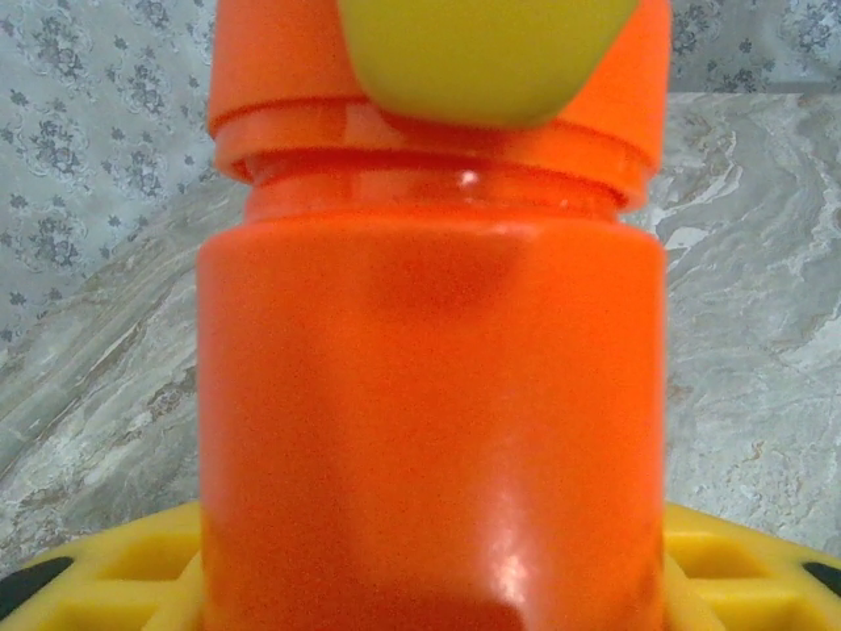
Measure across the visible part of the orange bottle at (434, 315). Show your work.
Real size: about 5.2 cm
Opposite edges: (199, 315), (662, 315)
Size in pixels = 662 - 199 = 463 px
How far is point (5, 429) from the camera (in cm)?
37.1
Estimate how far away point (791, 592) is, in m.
0.06
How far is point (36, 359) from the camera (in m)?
0.42
